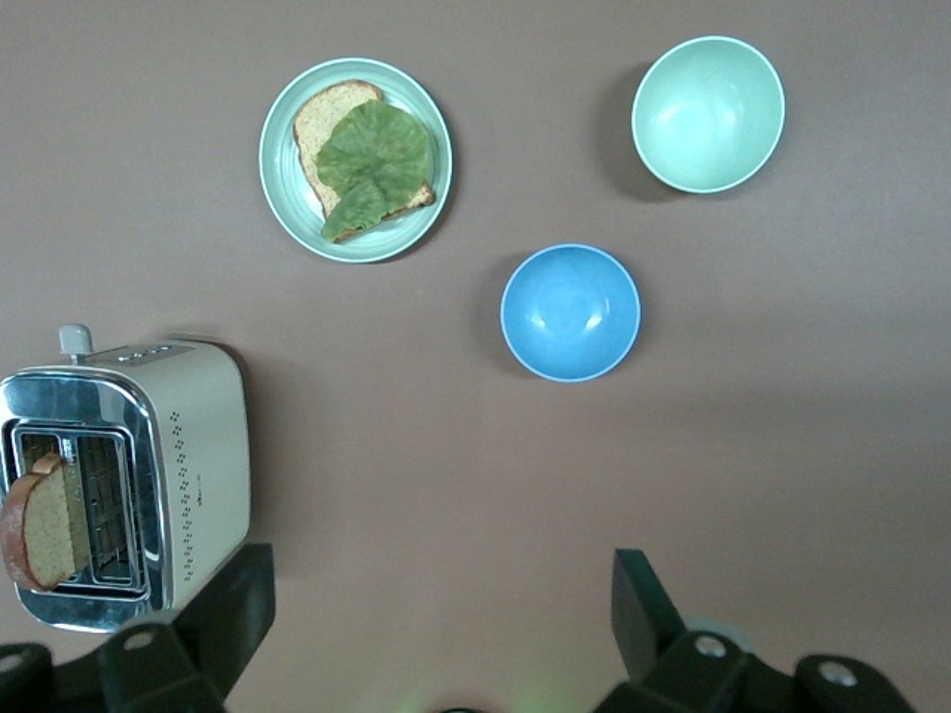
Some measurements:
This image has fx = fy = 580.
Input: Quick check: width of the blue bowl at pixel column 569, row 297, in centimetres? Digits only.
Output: 13.5
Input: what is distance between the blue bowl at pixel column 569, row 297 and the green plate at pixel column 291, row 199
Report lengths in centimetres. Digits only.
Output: 30.8
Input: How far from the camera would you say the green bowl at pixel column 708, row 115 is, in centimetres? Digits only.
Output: 55.8
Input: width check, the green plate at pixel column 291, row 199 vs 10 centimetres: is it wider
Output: Yes
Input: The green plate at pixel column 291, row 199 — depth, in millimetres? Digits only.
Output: 601
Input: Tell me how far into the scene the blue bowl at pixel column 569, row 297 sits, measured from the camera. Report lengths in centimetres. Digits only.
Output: 60.3
